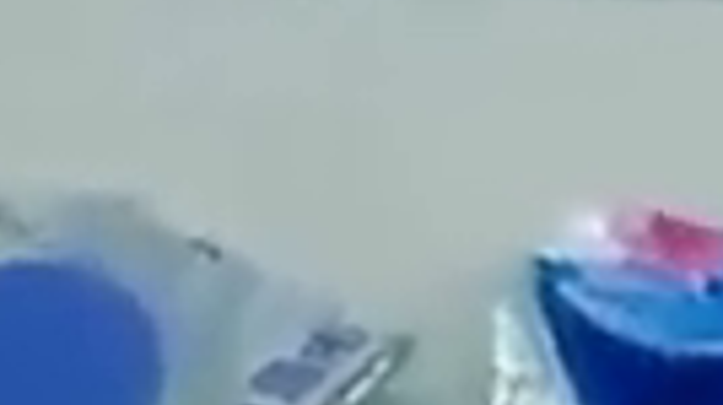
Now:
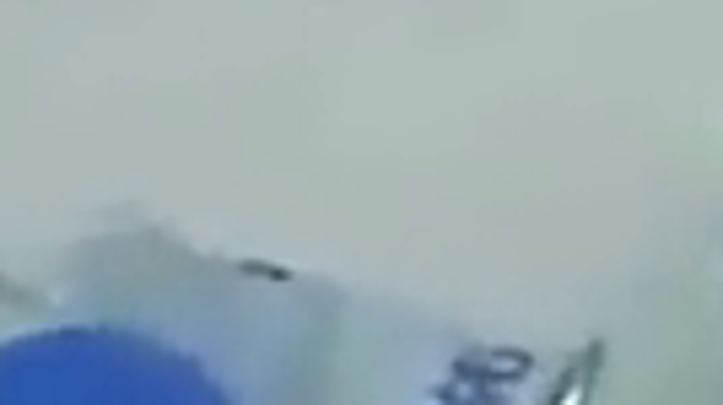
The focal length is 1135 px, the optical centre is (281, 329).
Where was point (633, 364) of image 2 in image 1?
[433, 356]
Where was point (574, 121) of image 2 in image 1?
[453, 192]
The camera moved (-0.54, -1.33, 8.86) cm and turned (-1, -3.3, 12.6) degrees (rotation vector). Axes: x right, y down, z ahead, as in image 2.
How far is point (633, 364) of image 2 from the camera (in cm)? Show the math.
In image 1: (433, 356)
Lens distortion: too large to triangulate
Depth by eye ≈ 19.0 cm
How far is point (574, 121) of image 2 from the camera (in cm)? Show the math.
In image 1: (453, 192)
Lens distortion: too large to triangulate
Depth by eye ≈ 24.2 cm
